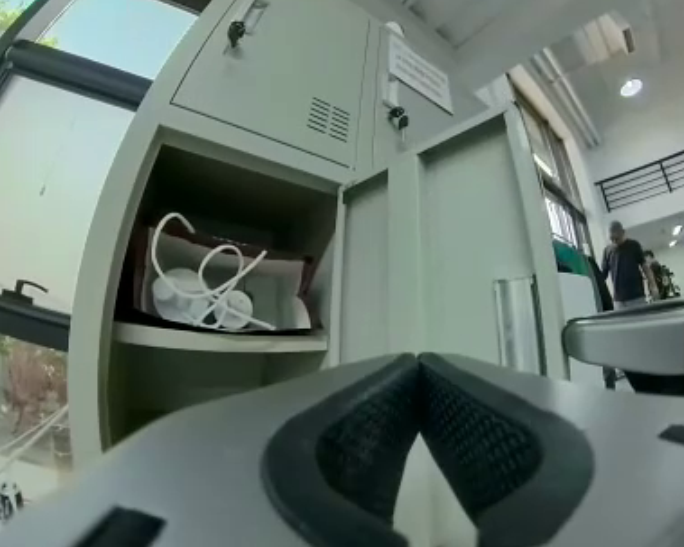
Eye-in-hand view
Can you tell me whether the spot at pixel (508,60) or the spot at pixel (540,60) is closer to the camera? Reply in plain English.
Looks like the spot at pixel (508,60).

Measure the straight-line distance from the spot at pixel (540,60) to the spot at pixel (508,60). (Unit: inches) Reply in plain English.
Straight line: 143.8 inches.

The spot at pixel (630,212) to the spot at pixel (194,381), how far, in inches? Reply in plain English.
Looks like 297.3 inches.

What distance is the spot at pixel (630,212) from the camera at, in inches? Reply in plain English.
The spot at pixel (630,212) sits about 151.1 inches away.

In terms of distance to the camera, which is greater: the spot at pixel (194,381) or the spot at pixel (401,13)? Reply in plain English.
I think the spot at pixel (401,13).

i need the depth for the spot at pixel (526,31)
(Unit: inches) Reply in plain English.
Maybe 34.6 inches.

What distance separates the spot at pixel (542,0) from the camera, in inches? Reply in plain English.
The spot at pixel (542,0) sits about 28.8 inches away.

